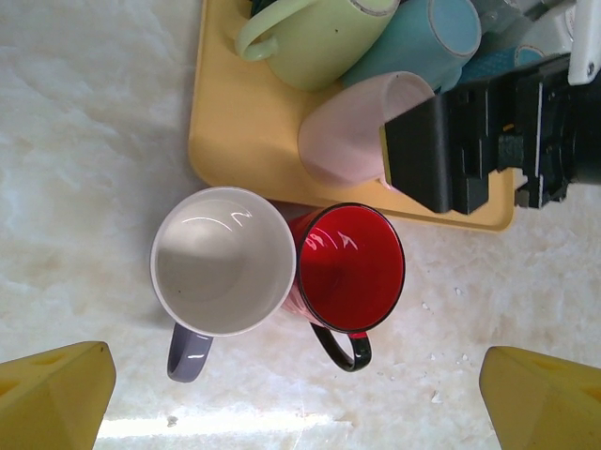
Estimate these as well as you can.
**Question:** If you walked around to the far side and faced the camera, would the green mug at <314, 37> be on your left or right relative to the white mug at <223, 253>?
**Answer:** Left

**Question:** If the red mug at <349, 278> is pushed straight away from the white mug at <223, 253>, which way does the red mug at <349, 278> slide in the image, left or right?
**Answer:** Right

